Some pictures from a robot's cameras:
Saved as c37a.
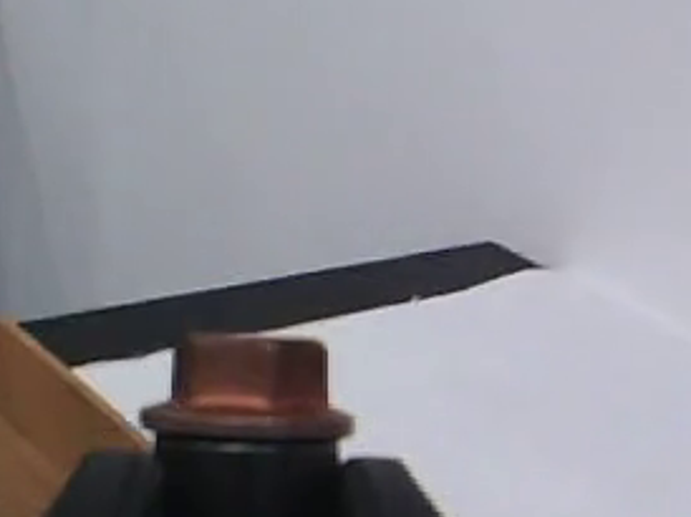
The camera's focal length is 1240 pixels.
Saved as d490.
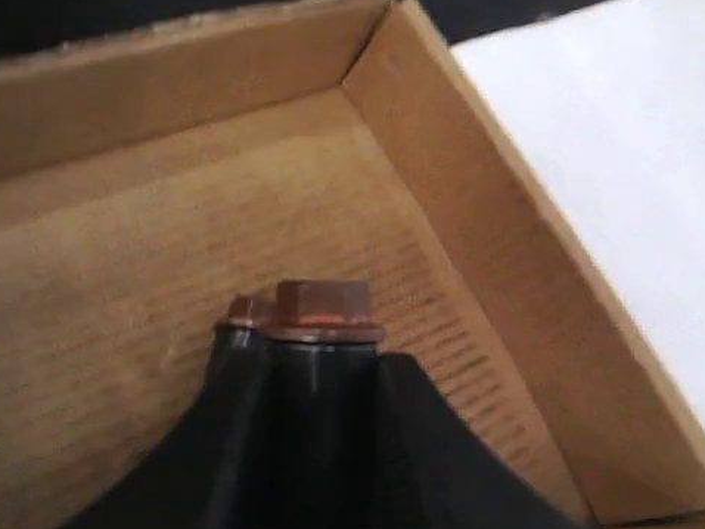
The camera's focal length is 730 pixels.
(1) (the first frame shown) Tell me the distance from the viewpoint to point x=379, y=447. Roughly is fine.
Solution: About 62 cm.
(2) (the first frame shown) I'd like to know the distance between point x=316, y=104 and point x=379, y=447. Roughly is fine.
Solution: Close to 50 cm.
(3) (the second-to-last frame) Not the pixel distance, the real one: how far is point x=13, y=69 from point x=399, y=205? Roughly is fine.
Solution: Best guess: 58 cm.
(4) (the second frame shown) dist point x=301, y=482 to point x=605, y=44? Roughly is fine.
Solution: approx 24 cm
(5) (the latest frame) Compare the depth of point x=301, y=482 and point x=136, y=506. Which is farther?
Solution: Point x=301, y=482 is further.
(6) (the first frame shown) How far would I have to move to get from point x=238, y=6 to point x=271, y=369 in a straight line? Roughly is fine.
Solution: Best guess: 103 cm.
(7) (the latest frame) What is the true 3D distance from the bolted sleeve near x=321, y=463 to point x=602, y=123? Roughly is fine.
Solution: Around 20 cm, point to point.
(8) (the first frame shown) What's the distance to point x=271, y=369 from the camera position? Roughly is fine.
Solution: Looks like 11 cm.
